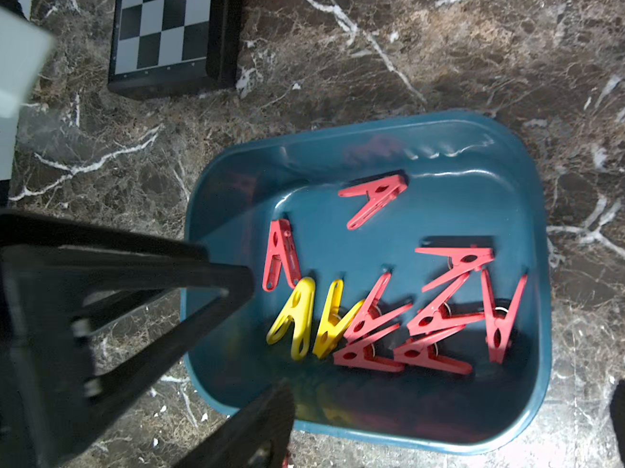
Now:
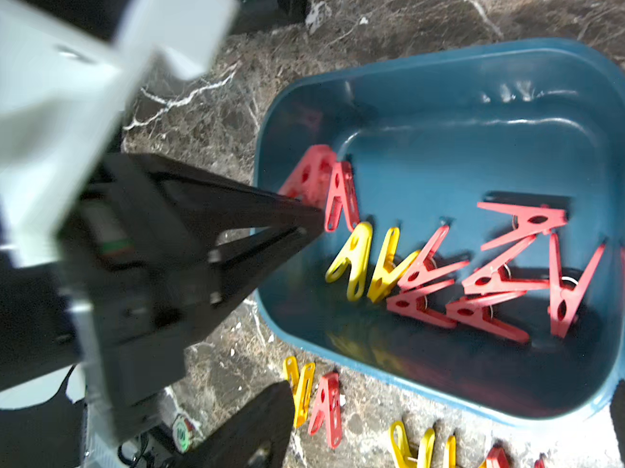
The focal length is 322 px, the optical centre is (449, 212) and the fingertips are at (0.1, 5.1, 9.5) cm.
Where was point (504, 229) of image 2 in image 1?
[441, 270]
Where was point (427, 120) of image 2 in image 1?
[363, 176]
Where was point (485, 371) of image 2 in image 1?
[434, 407]
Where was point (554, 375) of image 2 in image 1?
[495, 399]
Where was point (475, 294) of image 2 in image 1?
[420, 335]
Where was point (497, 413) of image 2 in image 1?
[448, 446]
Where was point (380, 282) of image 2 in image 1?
[325, 336]
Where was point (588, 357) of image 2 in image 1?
[520, 377]
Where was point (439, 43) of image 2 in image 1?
[369, 107]
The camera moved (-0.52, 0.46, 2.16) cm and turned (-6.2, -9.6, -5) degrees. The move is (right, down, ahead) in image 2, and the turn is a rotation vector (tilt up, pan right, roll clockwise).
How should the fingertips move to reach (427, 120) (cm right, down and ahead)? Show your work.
In image 1: (363, 176)
Lens distortion: small, but non-square pixels can throw off triangulation
Depth by eye ≈ 23.8 cm
Right of the camera ≈ -1.7 cm
Down from the camera ≈ -6.4 cm
From the fingertips = (right, down, depth) − fingertips = (-1.7, -6.4, 23.8) − (0.1, 5.1, 9.5) = (-1.8, -11.5, 14.3) cm
Between the fingers? no
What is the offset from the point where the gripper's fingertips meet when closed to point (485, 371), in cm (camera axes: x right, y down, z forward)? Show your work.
In image 1: (434, 407)
Lens distortion: small, but non-square pixels can throw off triangulation
Depth by eye ≈ 18.2 cm
Right of the camera ≈ 2.0 cm
Down from the camera ≈ 8.3 cm
From the fingertips = (right, down, depth) − fingertips = (2.0, 8.3, 18.2) − (0.1, 5.1, 9.5) = (1.9, 3.2, 8.7) cm
Between the fingers? no
